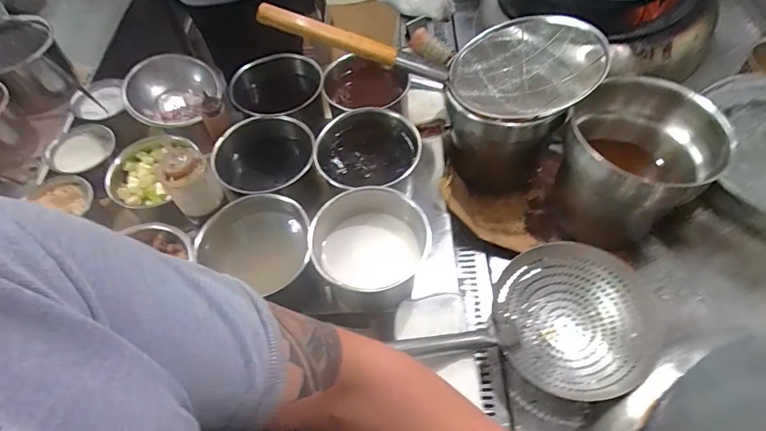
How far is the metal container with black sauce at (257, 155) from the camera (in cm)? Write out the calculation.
Edge pixels: (211, 158), (312, 158)
Real size ≈ 18.6 cm
Size in the image = 312 - 211 = 101 px
Focal length ≈ 440 px
Distance = focal length × real size / size in the image = 440 × 18.6 / 101 = 81.0 cm
